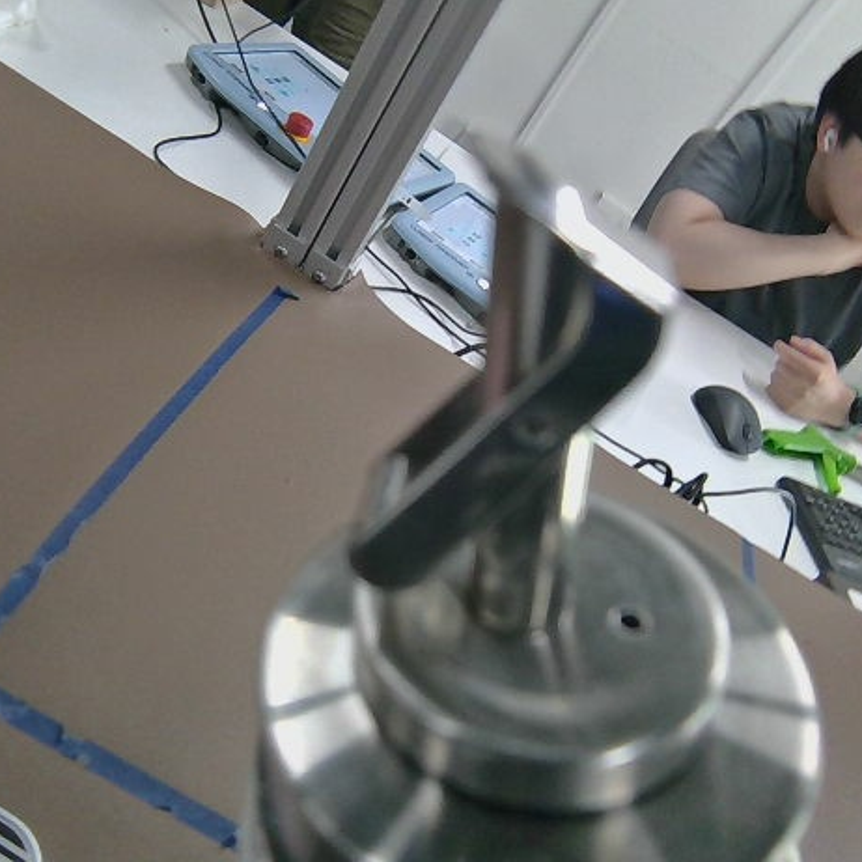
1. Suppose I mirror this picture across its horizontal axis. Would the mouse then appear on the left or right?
right
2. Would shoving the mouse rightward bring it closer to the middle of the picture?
no
